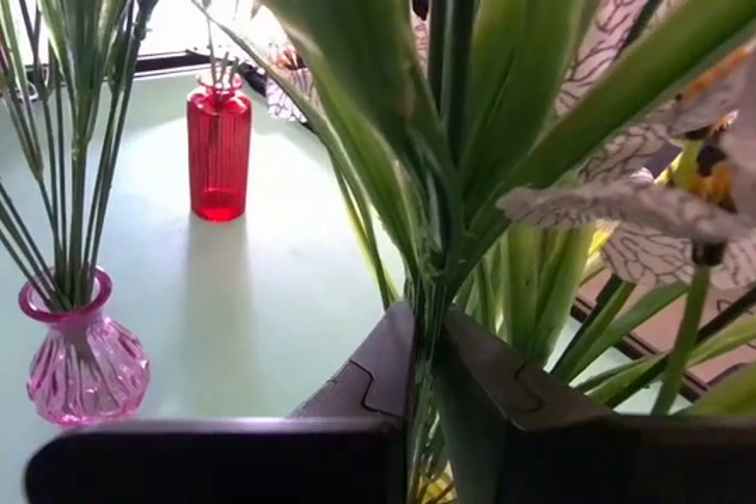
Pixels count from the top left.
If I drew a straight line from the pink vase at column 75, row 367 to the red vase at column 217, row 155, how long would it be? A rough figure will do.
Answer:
0.21 m
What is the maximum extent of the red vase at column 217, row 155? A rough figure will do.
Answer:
0.13 m
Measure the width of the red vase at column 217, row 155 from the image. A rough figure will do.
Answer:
0.05 m
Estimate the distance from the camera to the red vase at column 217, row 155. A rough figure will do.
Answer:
0.40 m
